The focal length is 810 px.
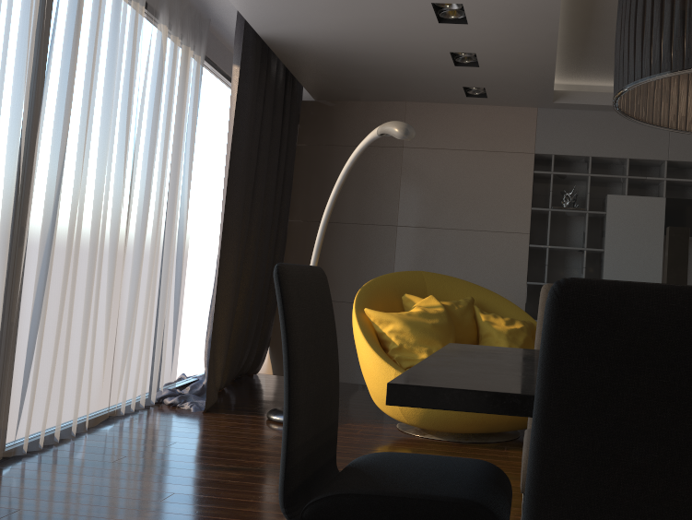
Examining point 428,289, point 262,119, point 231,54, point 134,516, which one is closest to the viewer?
point 134,516

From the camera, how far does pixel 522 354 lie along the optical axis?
2.22 m

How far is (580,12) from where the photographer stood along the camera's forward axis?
16.0ft

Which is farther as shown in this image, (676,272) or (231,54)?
(231,54)

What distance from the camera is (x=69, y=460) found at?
403 cm

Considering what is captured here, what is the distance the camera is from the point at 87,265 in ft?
14.7

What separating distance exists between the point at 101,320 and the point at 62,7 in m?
1.68

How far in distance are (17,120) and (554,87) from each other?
4.48 metres

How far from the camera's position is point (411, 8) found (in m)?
4.62

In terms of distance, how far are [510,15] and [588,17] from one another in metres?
0.74

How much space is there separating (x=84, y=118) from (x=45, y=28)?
1.68ft

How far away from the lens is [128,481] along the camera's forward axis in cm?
369

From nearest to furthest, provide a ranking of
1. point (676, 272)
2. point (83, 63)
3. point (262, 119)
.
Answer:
point (676, 272), point (83, 63), point (262, 119)

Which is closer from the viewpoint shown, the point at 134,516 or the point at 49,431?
the point at 134,516

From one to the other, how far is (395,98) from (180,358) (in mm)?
2786

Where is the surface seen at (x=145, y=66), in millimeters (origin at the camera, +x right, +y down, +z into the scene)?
(-1183, -1155, 5004)

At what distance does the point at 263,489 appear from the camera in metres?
3.64

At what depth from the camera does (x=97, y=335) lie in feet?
15.5

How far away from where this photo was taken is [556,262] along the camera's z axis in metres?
7.10

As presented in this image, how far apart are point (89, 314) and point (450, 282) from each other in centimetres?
243

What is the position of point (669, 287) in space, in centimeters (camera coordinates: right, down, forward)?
(39, 3, 94)

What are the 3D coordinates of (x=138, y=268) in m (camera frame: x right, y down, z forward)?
(-1.22, 0.05, 5.07)

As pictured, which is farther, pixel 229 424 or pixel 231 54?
pixel 231 54
